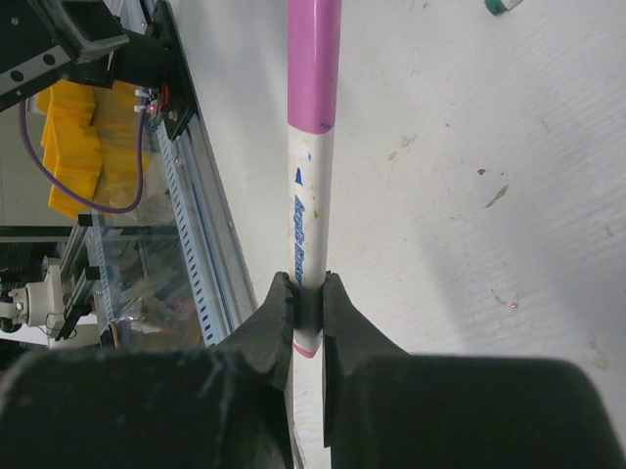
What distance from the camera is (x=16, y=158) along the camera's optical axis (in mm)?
2384

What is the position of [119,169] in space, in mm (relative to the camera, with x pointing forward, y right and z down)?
(691, -356, -124)

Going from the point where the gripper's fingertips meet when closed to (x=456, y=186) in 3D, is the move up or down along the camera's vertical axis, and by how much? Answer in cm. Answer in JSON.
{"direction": "up", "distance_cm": 4.7}

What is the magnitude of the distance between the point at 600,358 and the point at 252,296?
0.272 metres

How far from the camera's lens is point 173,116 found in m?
0.478

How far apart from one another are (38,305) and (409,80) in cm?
102.5

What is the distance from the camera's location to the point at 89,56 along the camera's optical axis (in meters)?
0.175

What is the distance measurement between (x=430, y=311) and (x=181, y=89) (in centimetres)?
39.9

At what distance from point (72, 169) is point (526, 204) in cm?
78.2

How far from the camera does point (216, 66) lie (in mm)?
413

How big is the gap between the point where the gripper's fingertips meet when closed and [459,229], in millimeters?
109

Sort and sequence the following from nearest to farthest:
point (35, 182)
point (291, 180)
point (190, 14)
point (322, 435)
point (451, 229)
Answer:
point (291, 180), point (451, 229), point (322, 435), point (190, 14), point (35, 182)

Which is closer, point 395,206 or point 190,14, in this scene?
point 395,206

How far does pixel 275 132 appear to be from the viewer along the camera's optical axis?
338 millimetres

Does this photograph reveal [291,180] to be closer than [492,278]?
Yes

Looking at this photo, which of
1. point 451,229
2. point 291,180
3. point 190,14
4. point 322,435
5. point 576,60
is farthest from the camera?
point 190,14

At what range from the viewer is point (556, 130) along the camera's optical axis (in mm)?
179

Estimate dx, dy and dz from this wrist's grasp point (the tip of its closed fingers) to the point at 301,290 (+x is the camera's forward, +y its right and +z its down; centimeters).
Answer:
(-2.4, -0.3, 0.0)

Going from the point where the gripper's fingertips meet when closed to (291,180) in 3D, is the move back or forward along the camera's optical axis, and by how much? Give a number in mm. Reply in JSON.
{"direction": "back", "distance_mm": 43}

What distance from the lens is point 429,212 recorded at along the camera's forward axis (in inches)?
9.00

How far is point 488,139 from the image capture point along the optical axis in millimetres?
203

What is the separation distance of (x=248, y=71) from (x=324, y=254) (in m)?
0.306

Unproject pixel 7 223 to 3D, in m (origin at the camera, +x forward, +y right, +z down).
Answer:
(2.258, -1.842, -0.083)

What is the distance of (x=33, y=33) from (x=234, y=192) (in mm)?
201

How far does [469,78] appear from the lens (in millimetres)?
209

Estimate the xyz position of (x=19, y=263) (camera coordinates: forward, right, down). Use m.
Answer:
(2.726, -2.139, 0.190)

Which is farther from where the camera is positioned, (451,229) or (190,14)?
(190,14)
